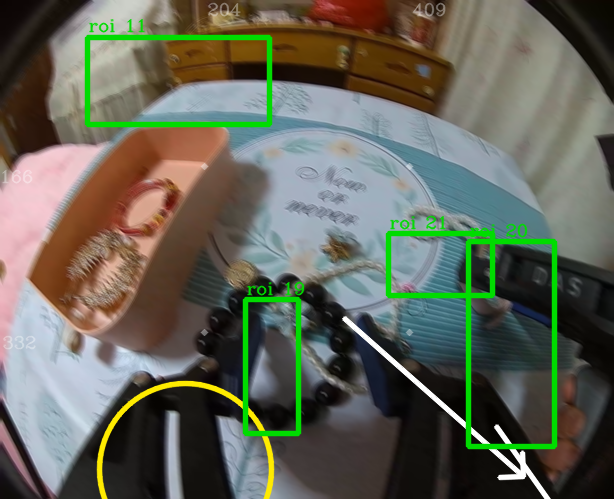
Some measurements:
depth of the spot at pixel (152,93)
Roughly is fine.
Roughly 760 millimetres
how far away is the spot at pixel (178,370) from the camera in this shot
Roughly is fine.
Roughly 115 millimetres
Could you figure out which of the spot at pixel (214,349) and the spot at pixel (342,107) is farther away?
The spot at pixel (342,107)
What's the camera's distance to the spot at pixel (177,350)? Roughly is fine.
Roughly 121 millimetres
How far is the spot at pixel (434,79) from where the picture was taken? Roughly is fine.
Roughly 548 millimetres
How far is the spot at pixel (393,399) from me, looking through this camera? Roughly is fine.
Roughly 61 millimetres
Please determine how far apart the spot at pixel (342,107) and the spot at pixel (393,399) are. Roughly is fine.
Roughly 322 millimetres
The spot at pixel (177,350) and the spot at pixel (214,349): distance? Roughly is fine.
Roughly 29 millimetres
